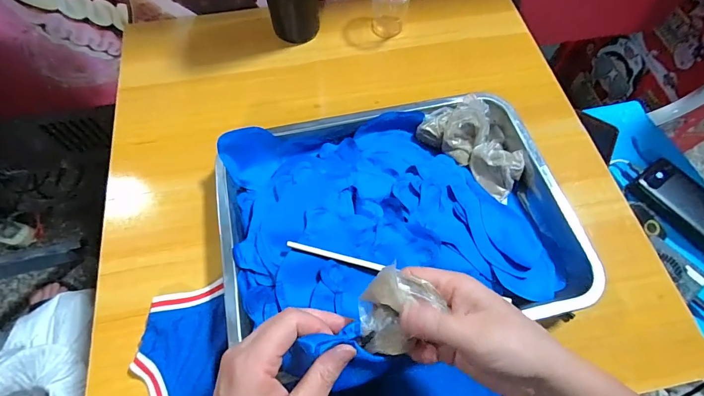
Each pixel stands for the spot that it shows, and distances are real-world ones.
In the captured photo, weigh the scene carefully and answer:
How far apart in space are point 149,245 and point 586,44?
149.5 cm

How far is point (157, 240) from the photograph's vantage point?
414mm

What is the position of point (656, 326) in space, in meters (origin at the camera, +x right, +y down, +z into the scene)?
(0.320, 0.135, 0.382)

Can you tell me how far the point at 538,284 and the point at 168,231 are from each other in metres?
0.41

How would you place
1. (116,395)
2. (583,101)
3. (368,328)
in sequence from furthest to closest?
(583,101)
(116,395)
(368,328)

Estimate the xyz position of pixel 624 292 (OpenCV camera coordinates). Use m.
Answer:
(0.293, 0.102, 0.391)

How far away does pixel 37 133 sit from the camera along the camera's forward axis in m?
1.06

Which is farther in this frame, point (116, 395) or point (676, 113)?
point (676, 113)

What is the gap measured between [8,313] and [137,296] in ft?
2.74

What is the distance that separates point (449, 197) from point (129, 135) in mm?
410

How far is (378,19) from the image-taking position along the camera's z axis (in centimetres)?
60.4

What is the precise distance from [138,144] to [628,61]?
1.31 m

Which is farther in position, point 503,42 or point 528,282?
point 503,42

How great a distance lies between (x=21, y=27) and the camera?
1.951ft

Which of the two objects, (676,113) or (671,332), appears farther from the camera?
(676,113)

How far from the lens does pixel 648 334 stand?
37.9 centimetres

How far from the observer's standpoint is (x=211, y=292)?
37.9 centimetres

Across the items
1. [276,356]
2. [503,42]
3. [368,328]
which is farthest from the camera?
[503,42]

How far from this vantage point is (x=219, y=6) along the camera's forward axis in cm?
62.2

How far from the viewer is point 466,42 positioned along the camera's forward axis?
0.60m

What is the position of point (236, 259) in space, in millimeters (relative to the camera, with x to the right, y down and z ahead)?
(-113, 60, 355)

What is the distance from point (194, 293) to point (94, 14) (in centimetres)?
51.3

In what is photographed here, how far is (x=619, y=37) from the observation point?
1152 mm
